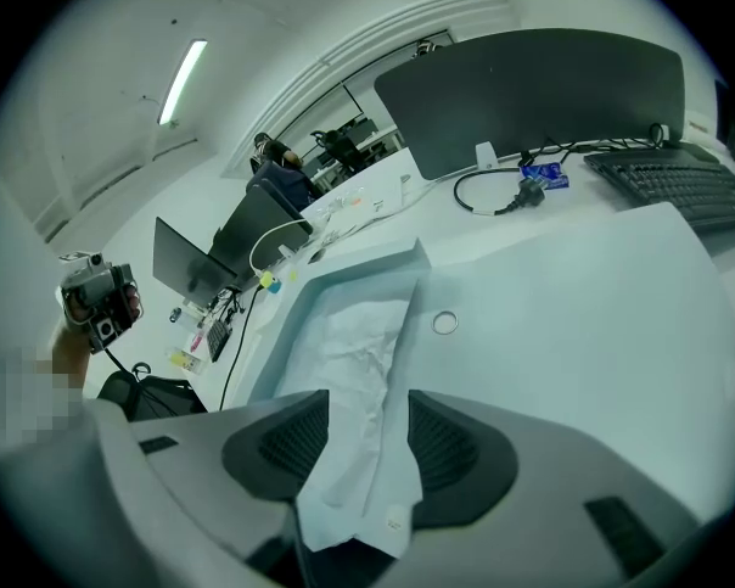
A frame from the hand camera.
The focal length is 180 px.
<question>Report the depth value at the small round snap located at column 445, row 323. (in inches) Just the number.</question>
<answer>7.4</answer>
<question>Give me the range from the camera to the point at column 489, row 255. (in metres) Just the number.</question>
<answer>0.202</answer>
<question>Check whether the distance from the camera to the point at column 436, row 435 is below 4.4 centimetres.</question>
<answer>No</answer>
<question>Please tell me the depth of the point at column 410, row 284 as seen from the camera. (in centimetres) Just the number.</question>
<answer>24.4</answer>
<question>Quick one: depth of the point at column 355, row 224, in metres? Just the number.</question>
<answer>0.450</answer>
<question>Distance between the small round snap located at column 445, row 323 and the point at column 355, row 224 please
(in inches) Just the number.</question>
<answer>13.9</answer>
